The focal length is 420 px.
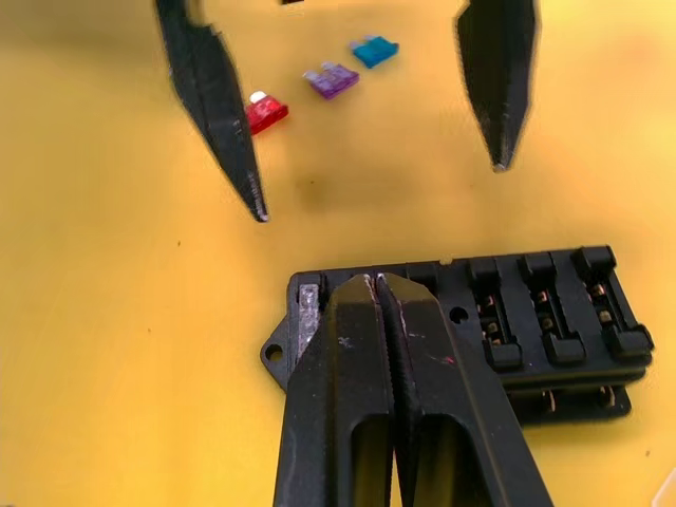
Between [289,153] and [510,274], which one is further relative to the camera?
[289,153]

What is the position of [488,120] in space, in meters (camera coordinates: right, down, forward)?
(0.044, -0.039, 0.122)

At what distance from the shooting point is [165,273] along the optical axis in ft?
0.458

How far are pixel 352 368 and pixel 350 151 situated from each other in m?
0.115

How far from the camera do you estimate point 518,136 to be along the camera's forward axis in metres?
0.118

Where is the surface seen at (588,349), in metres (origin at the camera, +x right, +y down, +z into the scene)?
(0.066, 0.025, 0.108)

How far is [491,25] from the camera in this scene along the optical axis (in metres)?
0.113

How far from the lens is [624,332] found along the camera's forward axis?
0.107 metres

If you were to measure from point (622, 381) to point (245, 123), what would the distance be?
0.123 metres

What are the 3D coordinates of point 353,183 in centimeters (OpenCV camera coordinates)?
(0.5, -2.6, 15.5)

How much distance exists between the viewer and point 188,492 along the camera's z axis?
11.0 centimetres

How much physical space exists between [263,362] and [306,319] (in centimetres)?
2.0

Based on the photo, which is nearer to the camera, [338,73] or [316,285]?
[316,285]

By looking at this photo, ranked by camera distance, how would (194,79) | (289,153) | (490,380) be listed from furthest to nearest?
(289,153) → (194,79) → (490,380)

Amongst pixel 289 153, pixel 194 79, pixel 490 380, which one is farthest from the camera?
pixel 289 153

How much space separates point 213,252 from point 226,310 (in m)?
0.022

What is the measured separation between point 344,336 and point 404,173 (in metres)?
0.101

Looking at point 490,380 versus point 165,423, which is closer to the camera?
point 490,380

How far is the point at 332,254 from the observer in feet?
0.464

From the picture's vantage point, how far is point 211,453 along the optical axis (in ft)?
0.374

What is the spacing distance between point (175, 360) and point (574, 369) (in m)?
0.112

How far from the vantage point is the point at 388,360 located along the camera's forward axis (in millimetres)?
65

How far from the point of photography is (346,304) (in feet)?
0.247
